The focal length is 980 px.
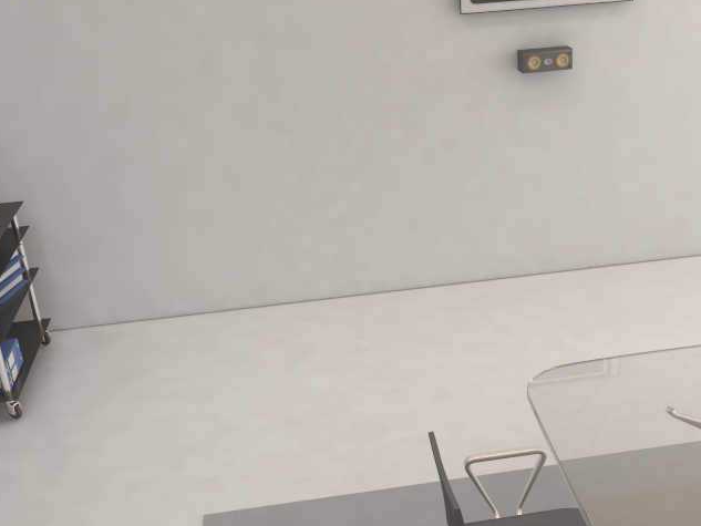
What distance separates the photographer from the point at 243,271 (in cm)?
603

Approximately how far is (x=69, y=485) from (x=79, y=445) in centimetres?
34

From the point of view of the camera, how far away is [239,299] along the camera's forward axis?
20.0ft

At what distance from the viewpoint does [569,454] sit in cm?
307

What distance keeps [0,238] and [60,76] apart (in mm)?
937

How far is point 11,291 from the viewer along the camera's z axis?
17.8 ft

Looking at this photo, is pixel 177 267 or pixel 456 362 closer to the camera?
pixel 456 362

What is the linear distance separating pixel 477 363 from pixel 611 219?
1.59 metres

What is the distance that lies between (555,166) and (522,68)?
685 millimetres

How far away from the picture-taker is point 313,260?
19.8 ft

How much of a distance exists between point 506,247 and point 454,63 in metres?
1.21

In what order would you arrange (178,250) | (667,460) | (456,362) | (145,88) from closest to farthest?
(667,460) → (456,362) → (145,88) → (178,250)

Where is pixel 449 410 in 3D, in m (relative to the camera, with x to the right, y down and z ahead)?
(0.48, 0.72, 4.78)

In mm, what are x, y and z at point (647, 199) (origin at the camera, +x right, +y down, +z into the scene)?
(1877, -401, 6128)

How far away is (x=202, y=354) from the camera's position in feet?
18.3

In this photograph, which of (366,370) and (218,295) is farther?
(218,295)

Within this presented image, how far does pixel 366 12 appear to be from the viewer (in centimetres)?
554

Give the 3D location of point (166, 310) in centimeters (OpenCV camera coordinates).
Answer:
(-112, 29, 607)

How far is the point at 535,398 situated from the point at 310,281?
2.85 meters

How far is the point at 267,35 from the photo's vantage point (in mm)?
5533

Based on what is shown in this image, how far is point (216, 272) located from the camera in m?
6.01

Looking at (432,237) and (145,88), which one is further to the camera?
(432,237)

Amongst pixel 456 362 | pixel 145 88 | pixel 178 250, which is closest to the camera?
pixel 456 362
